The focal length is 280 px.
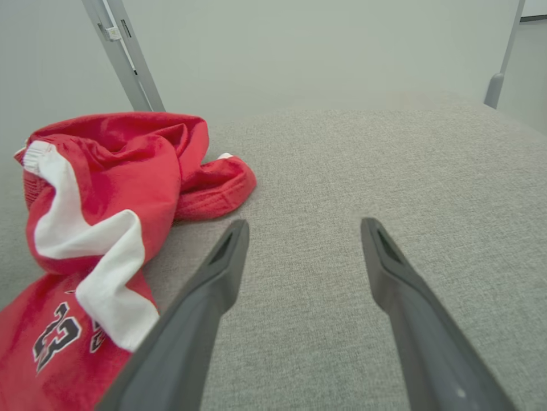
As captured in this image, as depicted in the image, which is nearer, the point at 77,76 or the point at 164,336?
the point at 164,336

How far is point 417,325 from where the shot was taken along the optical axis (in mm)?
65

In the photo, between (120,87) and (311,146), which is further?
(120,87)

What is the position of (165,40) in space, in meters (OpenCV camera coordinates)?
(-0.245, -0.376, 0.652)

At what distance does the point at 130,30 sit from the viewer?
0.64 m

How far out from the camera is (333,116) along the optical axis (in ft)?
1.23

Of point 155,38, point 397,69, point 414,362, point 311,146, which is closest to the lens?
point 414,362

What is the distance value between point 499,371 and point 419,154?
19.7cm

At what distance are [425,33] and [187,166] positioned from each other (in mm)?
758

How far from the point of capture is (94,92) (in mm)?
711

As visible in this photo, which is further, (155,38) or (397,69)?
(397,69)

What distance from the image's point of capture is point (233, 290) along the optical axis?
8.8 centimetres

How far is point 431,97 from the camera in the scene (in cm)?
39.4

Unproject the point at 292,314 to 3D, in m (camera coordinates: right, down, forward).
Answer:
(0.012, 0.066, 0.171)

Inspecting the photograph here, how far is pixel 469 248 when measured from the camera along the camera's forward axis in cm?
18.4

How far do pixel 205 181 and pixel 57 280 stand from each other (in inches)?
4.76

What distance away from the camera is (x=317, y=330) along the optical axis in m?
0.16

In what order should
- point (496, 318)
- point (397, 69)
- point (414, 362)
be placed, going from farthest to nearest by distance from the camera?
point (397, 69) → point (496, 318) → point (414, 362)

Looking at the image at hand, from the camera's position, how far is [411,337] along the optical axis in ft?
0.21

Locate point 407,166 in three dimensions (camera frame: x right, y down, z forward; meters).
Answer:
(0.127, -0.037, 0.259)

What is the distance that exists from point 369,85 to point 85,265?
776 millimetres

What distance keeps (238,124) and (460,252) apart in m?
0.32

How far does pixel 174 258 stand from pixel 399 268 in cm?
17.7
